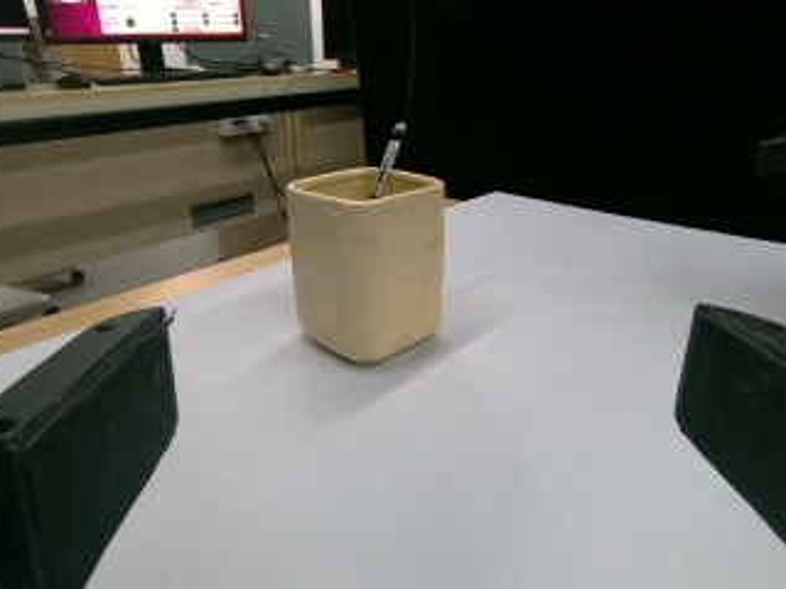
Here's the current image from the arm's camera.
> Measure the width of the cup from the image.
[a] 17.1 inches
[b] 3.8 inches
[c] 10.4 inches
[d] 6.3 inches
b
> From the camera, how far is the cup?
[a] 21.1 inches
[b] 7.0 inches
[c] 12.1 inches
c
